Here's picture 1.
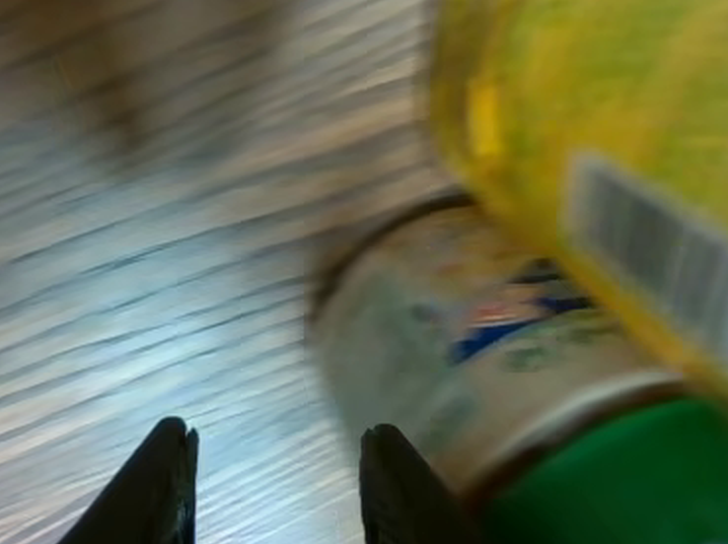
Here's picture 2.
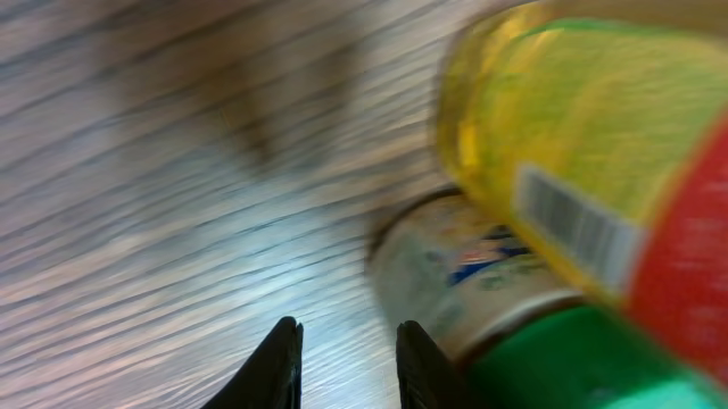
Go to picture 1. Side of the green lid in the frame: right.
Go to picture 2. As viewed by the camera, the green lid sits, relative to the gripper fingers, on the right.
